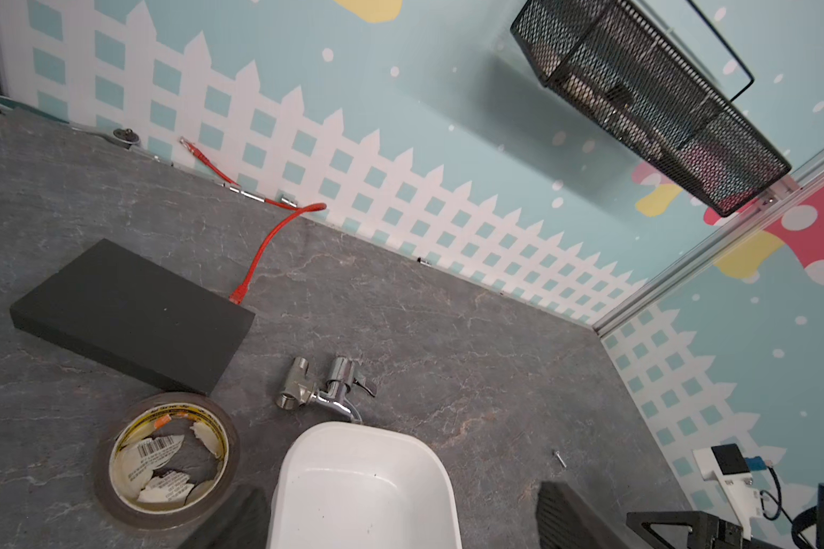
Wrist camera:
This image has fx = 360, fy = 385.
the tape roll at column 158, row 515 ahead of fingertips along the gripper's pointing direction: 10.3 cm.
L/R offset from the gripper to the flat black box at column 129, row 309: 24.3 cm left.
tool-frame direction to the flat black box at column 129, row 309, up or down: Down.
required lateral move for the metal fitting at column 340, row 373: Left.
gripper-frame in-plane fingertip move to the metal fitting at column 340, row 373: 6.3 cm left; 15.9 cm down.
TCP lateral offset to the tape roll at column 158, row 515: 17.2 cm left.
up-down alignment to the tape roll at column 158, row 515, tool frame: 15.5 cm down.
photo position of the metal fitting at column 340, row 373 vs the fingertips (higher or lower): Higher.
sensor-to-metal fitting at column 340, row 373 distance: 40.2 cm.
